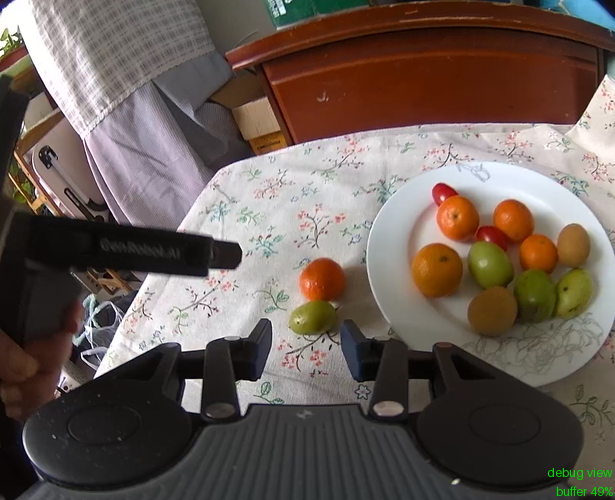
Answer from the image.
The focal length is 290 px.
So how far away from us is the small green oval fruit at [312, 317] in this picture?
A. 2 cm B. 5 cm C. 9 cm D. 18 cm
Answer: D
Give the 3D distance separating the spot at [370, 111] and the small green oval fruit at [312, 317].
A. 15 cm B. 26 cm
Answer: B
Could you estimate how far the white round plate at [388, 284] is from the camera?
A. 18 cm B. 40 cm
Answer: A
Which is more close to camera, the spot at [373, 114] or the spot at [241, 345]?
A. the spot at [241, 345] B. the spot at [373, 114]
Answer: A
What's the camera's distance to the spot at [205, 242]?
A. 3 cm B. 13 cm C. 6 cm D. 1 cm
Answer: B
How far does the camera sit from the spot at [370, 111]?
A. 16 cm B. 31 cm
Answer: B
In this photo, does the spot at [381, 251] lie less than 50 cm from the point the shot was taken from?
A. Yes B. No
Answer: A
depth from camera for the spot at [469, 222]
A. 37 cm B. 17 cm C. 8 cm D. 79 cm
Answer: B
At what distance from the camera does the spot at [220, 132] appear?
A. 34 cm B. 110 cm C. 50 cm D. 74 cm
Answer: C
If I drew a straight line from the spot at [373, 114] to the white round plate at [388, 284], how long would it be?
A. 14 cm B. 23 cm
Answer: B
